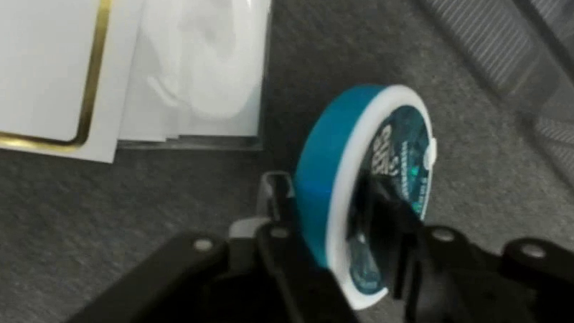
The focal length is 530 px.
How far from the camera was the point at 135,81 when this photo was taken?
17.3cm

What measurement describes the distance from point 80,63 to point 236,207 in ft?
0.252

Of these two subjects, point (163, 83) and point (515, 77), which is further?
point (515, 77)

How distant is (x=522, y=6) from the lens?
0.233 metres

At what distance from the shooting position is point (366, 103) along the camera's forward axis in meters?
0.172

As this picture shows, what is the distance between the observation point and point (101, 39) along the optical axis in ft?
0.542

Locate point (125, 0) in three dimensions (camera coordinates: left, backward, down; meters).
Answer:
(0.052, -0.166, -0.052)

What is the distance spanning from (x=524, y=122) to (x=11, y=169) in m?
0.214

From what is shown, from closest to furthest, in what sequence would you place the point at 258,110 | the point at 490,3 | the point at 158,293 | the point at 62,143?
the point at 158,293 < the point at 62,143 < the point at 258,110 < the point at 490,3

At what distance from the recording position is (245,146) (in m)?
0.196

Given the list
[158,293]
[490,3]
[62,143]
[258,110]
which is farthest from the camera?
[490,3]

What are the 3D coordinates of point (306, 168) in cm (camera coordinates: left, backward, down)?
(-0.6, -16.6, 0.2)

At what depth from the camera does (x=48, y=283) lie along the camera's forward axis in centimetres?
17.6

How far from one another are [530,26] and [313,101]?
0.106 meters

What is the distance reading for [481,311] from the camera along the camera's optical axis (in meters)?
0.096

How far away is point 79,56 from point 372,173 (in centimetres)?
10.2

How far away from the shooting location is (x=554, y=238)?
0.898 feet

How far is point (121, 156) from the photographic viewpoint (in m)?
0.178

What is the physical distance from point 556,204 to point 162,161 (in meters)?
0.195

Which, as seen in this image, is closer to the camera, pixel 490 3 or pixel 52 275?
pixel 52 275

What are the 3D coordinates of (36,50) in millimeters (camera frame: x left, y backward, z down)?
(78, -158, -35)

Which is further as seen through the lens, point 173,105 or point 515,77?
point 515,77

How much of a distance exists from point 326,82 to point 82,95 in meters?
0.090
